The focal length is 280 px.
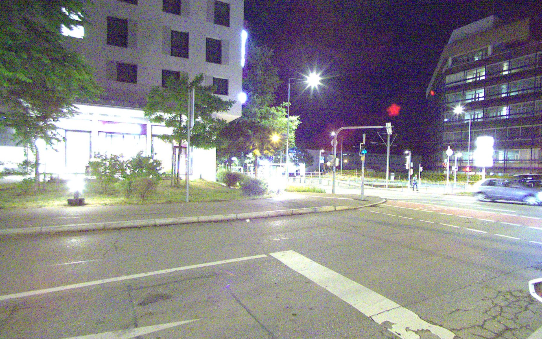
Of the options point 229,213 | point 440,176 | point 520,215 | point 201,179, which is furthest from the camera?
point 440,176

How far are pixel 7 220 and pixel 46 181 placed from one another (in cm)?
861

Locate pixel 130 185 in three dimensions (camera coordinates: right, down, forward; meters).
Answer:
(-4.79, 0.44, 9.35)

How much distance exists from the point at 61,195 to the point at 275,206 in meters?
7.02

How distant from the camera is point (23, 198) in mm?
8417

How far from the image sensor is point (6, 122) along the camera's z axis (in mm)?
7949

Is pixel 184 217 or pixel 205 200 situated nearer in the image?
pixel 184 217

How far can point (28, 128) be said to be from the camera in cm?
834

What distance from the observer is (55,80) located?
7.33 meters

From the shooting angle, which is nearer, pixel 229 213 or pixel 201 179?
pixel 229 213

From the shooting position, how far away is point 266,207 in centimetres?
907

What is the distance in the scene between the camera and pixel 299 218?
818 cm

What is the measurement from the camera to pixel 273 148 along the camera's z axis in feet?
108

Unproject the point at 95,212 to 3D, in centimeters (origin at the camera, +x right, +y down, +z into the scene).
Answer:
(-455, 100, 713)

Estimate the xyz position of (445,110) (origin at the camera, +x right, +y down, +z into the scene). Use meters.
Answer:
(36.25, -12.27, 58.57)

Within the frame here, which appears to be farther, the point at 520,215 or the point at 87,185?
the point at 87,185

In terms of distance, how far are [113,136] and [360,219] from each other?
17.6m

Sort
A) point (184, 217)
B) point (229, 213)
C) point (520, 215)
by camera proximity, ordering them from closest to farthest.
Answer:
point (184, 217) → point (229, 213) → point (520, 215)

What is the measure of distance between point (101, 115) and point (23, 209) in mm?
13237

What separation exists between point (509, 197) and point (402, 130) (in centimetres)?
2309

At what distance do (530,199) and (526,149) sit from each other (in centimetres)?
4312

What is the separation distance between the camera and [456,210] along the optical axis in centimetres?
1102

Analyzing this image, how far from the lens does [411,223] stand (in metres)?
7.85
